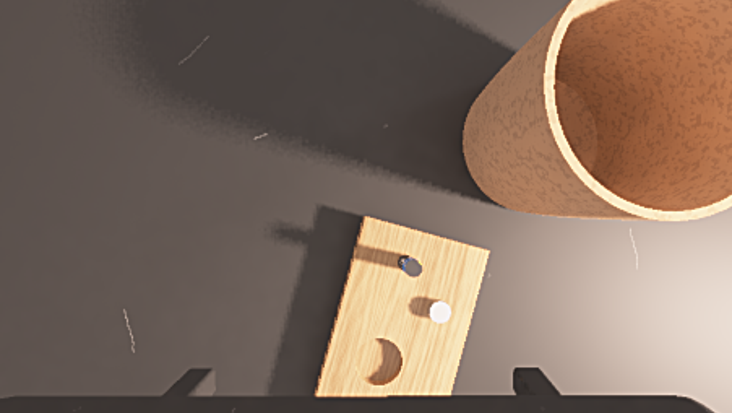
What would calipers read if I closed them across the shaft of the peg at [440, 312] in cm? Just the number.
1.4
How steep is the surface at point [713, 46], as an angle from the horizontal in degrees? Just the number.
90
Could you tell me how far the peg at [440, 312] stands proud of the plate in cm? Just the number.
0.9
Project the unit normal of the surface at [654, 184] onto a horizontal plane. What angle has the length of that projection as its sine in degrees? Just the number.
89
